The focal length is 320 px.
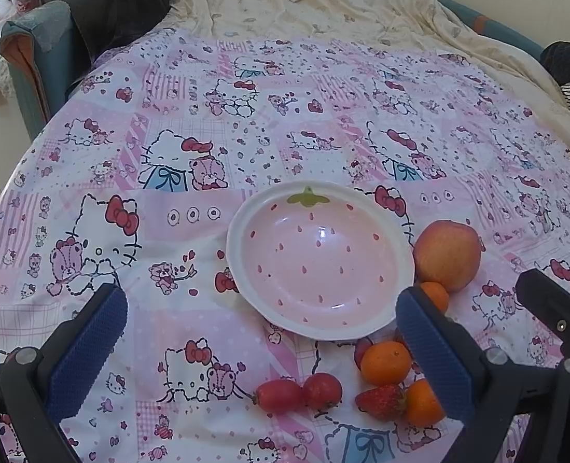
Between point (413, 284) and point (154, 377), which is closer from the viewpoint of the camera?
point (154, 377)

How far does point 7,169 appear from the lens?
62.5cm

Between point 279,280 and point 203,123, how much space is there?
27.5 centimetres

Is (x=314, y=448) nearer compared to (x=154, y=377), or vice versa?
(x=314, y=448)

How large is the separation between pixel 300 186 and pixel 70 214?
26.9 centimetres

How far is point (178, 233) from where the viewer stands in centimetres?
33.0

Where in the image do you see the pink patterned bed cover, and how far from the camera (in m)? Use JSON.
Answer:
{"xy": [310, 113], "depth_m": 0.513}

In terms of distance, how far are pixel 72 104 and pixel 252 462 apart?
18.85 inches

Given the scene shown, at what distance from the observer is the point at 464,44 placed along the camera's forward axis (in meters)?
0.890

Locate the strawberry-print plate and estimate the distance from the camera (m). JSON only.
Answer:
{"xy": [253, 279], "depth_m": 0.308}

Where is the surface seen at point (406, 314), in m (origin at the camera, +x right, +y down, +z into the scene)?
(0.044, 0.031, 0.107)

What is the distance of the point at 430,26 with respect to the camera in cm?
104.3

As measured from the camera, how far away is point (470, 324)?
293mm

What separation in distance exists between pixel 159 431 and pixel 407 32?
52.73 inches

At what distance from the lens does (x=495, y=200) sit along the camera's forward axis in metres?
0.416

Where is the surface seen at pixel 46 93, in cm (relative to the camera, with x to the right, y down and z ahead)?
(-38.2, -21.3, 37.1)

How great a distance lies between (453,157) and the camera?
475 millimetres

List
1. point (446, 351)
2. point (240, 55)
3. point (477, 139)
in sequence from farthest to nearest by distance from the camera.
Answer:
point (240, 55)
point (477, 139)
point (446, 351)

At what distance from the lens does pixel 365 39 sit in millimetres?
905
